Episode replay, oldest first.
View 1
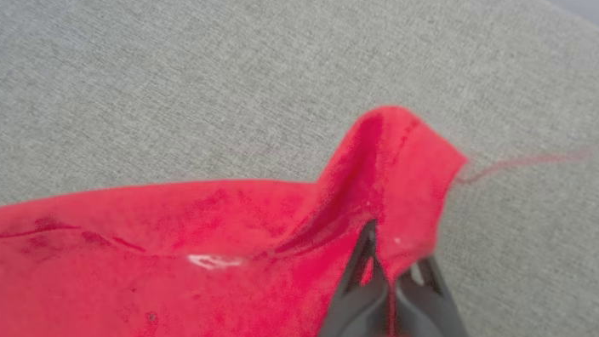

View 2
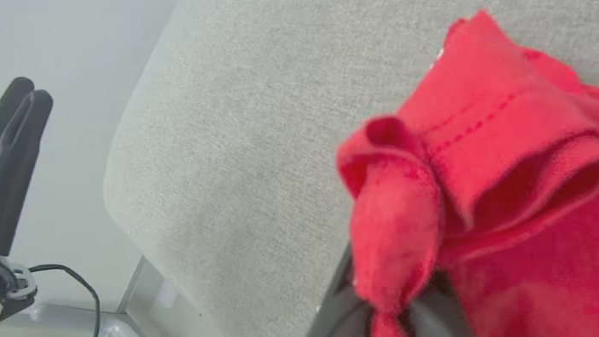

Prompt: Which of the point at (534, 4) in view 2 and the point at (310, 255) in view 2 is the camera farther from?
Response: the point at (310, 255) in view 2

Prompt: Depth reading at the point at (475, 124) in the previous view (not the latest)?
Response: 19.2 centimeters

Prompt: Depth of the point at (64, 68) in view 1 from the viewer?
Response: 22.1 centimeters

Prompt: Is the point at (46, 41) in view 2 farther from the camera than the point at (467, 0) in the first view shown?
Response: yep

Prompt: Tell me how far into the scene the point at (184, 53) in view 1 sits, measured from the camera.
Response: 21.7 centimeters

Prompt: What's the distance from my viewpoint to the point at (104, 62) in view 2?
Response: 73.9 centimeters

